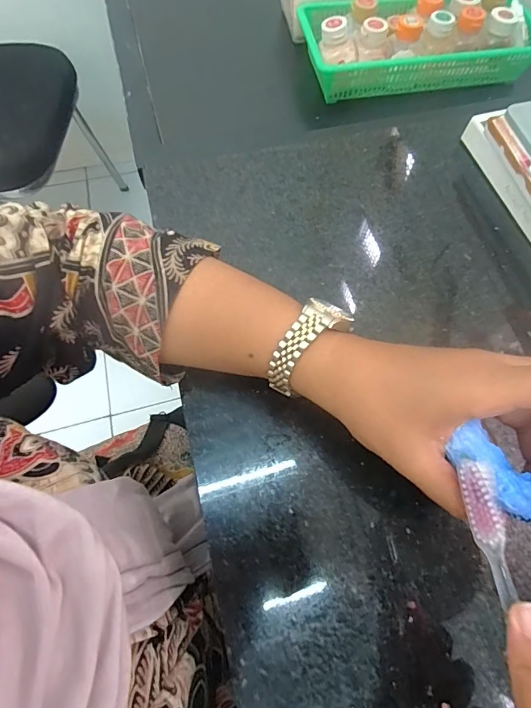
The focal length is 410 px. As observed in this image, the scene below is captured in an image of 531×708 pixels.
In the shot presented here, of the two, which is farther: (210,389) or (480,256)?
(480,256)

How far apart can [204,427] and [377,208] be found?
236 mm

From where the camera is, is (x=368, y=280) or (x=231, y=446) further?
(x=368, y=280)

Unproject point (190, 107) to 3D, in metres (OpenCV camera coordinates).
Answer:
(-0.206, -0.690, 1.102)

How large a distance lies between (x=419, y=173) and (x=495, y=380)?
0.868 ft

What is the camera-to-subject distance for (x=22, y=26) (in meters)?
1.052

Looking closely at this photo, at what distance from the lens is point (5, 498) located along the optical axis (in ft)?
0.583

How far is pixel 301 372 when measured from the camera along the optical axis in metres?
0.219

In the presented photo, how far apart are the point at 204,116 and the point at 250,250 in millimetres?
1015

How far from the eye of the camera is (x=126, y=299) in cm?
25.1

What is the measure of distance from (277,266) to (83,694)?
0.266 meters

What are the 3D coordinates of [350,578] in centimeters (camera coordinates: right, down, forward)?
(5.2, 13.2, 24.8)

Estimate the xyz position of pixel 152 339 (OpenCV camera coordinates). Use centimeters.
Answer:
(-6.7, -1.0, 25.2)

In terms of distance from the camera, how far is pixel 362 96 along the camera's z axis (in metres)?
0.493

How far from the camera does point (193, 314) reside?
9.39 inches

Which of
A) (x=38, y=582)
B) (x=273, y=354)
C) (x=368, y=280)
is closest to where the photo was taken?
(x=38, y=582)

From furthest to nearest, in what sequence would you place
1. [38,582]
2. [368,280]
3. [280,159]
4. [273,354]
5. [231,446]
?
[280,159] → [368,280] → [231,446] → [273,354] → [38,582]

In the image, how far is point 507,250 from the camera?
33.1 cm

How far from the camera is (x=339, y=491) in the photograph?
26.5 cm

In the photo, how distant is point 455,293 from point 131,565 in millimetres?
287

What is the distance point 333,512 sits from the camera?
26.1cm

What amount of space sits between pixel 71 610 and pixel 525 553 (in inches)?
9.84

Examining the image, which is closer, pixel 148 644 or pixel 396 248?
pixel 148 644
